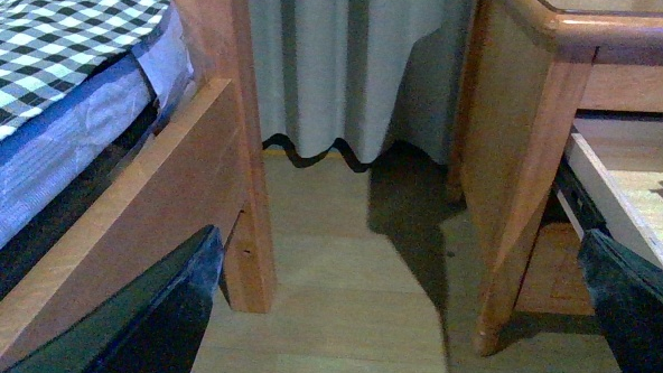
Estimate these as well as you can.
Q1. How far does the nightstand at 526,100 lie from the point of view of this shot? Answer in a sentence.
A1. Relative to the camera, the nightstand at 526,100 sits at a depth of 44.9 cm.

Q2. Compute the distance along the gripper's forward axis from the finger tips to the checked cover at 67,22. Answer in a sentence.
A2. Along where the gripper points, the separation between its tips and the checked cover at 67,22 is 24.7 cm.

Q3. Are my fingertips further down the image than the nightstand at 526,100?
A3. Yes.

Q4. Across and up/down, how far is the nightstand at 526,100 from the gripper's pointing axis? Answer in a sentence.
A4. Aligning the claw with the nightstand at 526,100 in the gripper's frame takes 16.2 cm to the right and 11.1 cm down.

